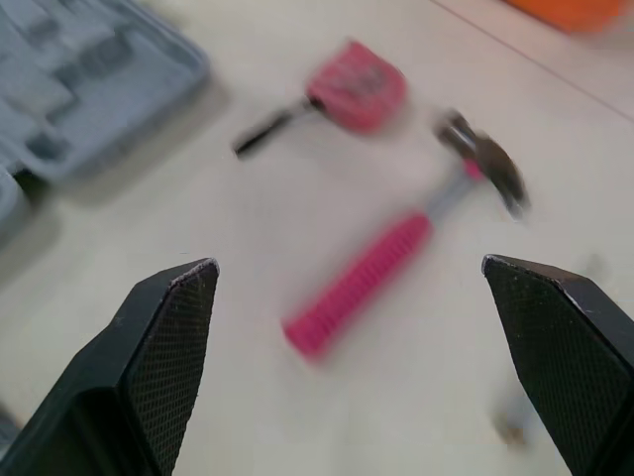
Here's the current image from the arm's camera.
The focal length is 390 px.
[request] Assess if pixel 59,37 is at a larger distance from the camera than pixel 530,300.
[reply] Yep
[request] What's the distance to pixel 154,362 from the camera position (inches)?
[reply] 2.5
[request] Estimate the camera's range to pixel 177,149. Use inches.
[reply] 9.2
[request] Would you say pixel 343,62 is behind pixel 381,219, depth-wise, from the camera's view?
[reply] Yep
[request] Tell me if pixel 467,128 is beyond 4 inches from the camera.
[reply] Yep
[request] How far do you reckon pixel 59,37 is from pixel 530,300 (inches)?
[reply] 12.1
